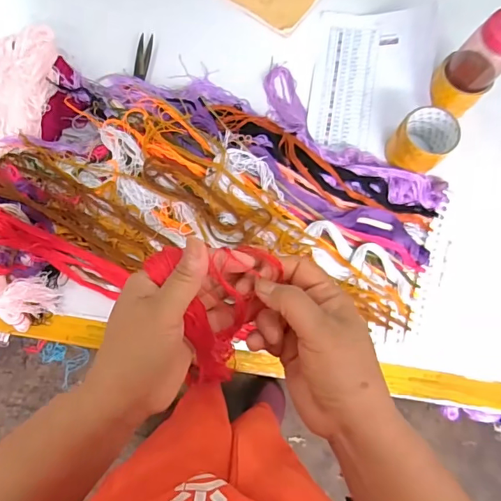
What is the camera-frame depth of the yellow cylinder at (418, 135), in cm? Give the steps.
Opposite edges: (447, 111), (401, 168)
Real size parallel to the image plane ≈ 11.4 cm
Size in the image = √((447 - 401)² + (168 - 111)²) = 73 px
Focal length ≈ 450 px
Depth = focal length · real size / size in the image = 450 · 11.4 / 73 = 70.3 cm
